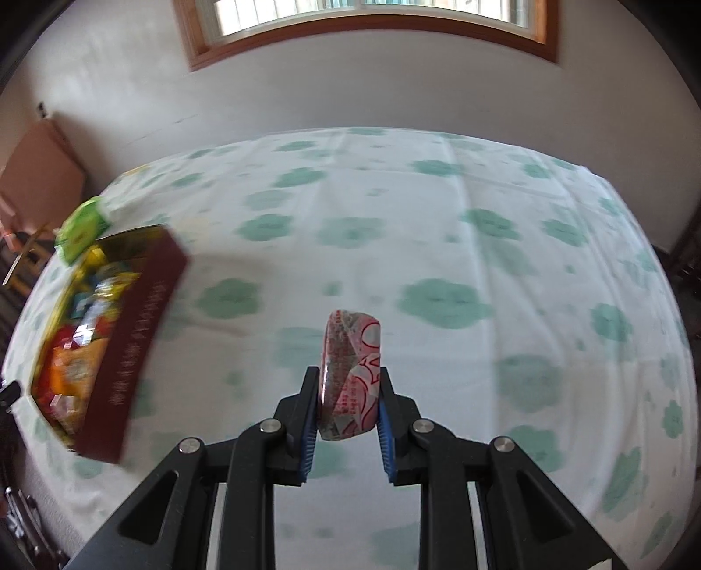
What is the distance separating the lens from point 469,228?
0.793 feet

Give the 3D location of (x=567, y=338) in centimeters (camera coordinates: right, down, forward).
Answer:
(18.5, 3.0, 16.7)

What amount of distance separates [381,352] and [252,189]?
0.276 meters

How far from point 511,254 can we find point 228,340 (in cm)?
26.3

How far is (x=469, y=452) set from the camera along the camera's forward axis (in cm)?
6.4

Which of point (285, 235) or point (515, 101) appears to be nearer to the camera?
point (285, 235)

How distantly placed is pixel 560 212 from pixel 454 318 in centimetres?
24.2

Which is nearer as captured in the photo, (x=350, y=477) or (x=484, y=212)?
(x=350, y=477)

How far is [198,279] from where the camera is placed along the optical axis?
0.241 m

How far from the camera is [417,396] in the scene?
16.3 centimetres

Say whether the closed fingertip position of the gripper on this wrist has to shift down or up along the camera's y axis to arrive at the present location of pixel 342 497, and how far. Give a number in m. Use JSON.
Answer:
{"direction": "down", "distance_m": 0.080}

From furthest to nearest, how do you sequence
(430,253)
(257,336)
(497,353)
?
(430,253)
(257,336)
(497,353)

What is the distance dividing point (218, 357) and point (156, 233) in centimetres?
16.3

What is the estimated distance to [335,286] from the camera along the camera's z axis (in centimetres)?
21.8

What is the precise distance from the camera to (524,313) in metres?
0.185

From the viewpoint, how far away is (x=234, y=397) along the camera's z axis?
0.173 metres

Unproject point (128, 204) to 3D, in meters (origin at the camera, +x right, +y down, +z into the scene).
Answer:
(-0.444, -0.201, 0.391)

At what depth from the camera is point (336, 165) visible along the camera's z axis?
1.082 ft

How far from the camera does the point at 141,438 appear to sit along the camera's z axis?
155 millimetres

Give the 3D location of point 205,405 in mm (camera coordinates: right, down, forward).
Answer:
(-104, 76, 171)

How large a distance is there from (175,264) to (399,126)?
105.1 centimetres

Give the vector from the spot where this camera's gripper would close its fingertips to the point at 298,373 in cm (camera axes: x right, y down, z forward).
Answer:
(-3.3, 1.2, 5.1)

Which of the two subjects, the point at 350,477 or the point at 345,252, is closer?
the point at 350,477

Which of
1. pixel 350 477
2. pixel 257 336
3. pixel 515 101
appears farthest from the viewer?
pixel 515 101

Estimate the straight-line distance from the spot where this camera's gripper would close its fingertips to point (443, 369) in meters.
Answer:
0.078

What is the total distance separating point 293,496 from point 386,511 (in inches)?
2.26

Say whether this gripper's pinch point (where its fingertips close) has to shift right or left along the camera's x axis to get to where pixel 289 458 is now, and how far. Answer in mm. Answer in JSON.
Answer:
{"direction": "left", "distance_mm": 17}
